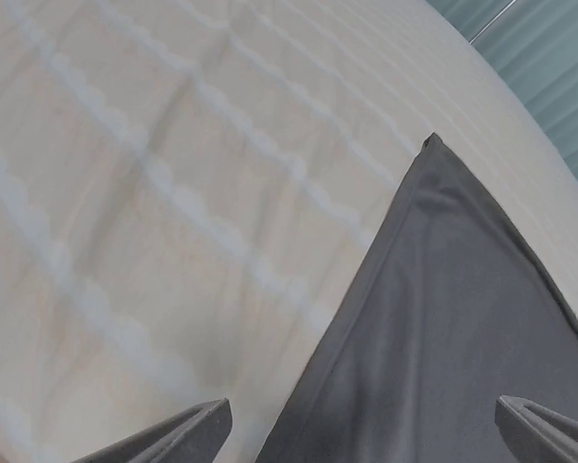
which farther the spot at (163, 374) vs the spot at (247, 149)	the spot at (247, 149)
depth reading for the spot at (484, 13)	984 mm
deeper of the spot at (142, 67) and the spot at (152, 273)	the spot at (142, 67)
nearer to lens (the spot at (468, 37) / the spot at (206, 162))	the spot at (206, 162)
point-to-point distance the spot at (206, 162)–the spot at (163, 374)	129 mm
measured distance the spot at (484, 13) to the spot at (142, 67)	1540 mm
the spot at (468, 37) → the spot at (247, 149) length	1515 mm
